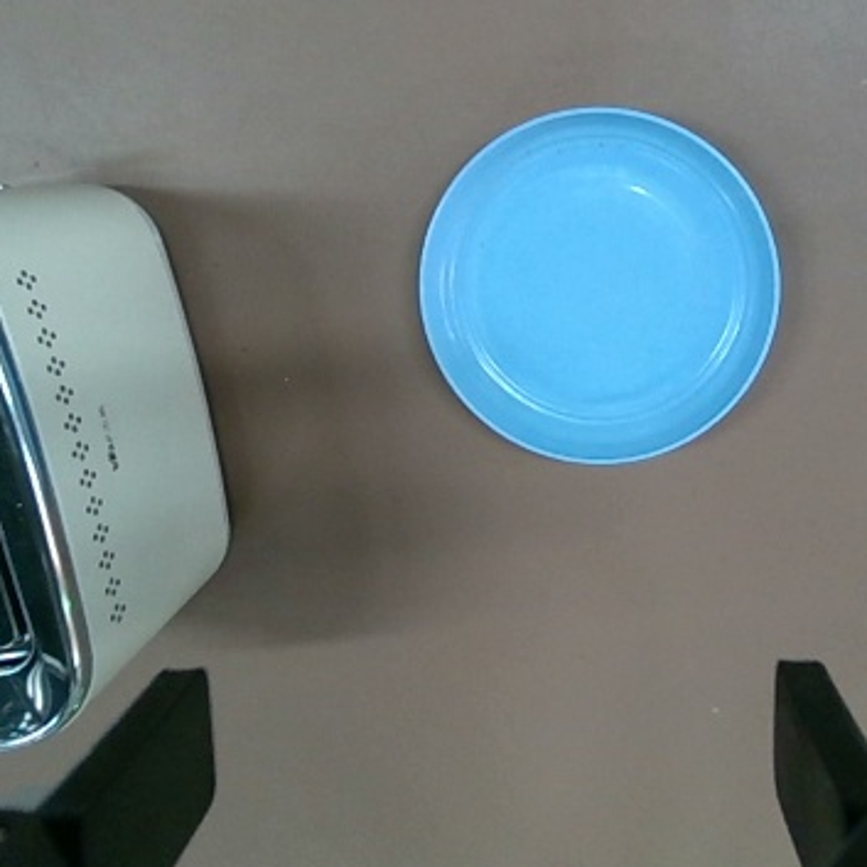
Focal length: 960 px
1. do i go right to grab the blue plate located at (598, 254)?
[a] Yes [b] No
[a]
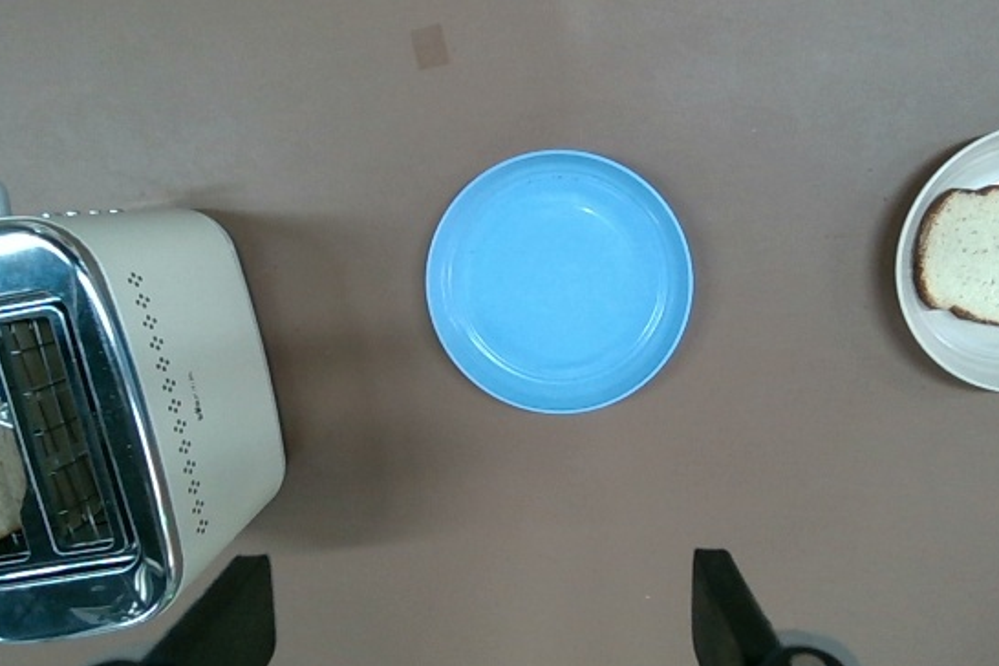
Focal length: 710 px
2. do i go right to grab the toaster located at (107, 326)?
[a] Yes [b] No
[b]
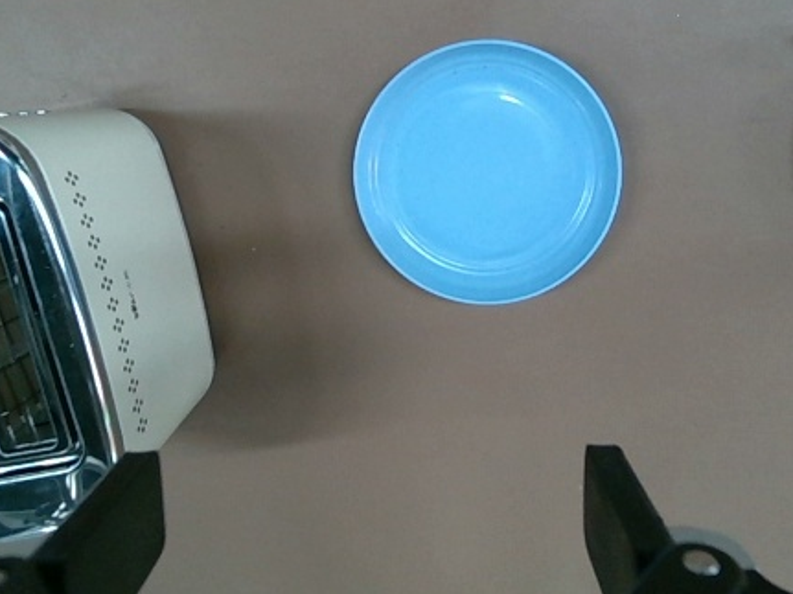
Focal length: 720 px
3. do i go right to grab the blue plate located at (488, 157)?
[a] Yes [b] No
[a]
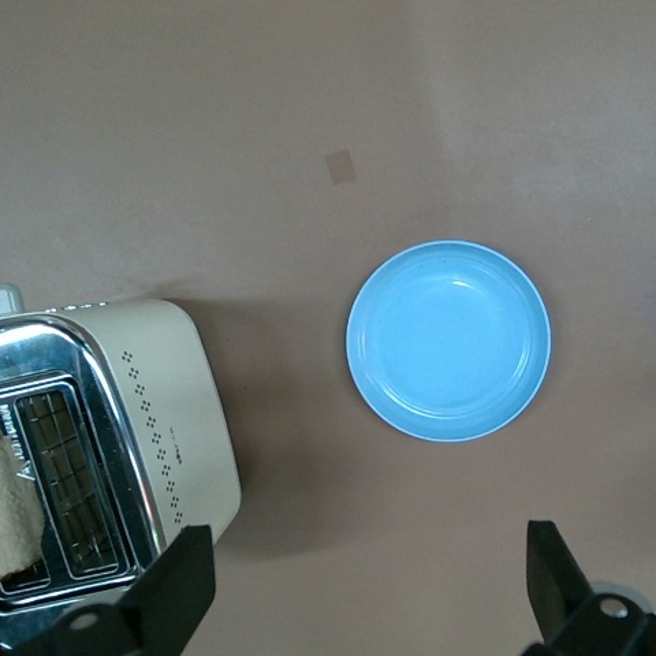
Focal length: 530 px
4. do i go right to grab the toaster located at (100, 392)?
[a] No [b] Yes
[a]
